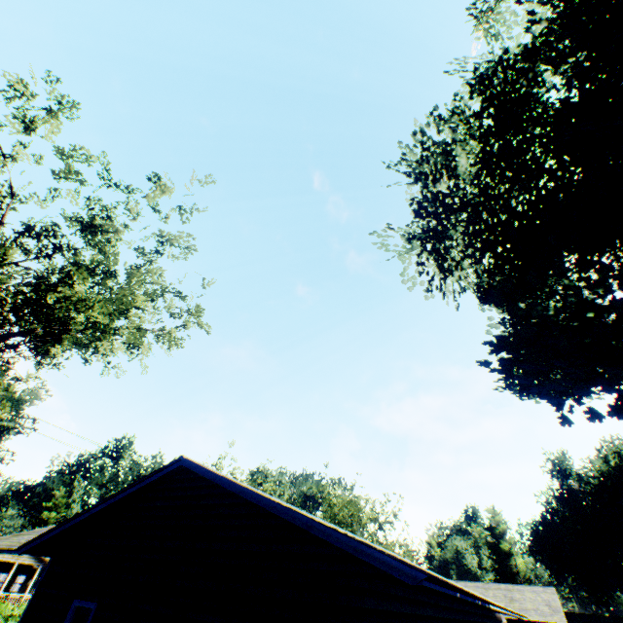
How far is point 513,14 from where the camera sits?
1609 centimetres

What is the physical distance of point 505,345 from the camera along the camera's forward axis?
10984 millimetres

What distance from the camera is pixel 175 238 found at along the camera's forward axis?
42.6 ft

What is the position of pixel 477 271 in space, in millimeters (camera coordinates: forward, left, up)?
(13156, -7010, 1706)

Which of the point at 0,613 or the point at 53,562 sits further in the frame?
the point at 0,613

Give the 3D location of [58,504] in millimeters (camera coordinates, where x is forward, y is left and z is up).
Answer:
(55938, 45362, -34699)

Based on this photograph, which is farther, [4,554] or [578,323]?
[4,554]

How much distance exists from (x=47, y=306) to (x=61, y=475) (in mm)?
76050

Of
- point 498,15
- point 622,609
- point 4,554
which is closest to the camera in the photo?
point 498,15

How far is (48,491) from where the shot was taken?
60.3m

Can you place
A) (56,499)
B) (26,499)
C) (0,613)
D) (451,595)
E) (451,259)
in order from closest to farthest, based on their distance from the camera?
(451,595) → (451,259) → (0,613) → (56,499) → (26,499)

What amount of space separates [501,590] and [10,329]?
41.2m

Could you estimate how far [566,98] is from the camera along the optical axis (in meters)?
12.1

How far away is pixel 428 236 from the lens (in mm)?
14984

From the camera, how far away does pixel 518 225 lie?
513 inches

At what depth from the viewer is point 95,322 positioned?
15.5 meters

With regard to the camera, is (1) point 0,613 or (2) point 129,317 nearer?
(2) point 129,317

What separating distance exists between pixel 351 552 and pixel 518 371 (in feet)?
45.5

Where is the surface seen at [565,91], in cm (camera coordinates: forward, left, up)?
(1330, -1082, 937)

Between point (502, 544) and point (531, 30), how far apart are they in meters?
89.2

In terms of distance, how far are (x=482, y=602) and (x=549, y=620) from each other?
22.5 m

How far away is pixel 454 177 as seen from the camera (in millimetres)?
14320

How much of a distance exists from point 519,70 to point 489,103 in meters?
1.40
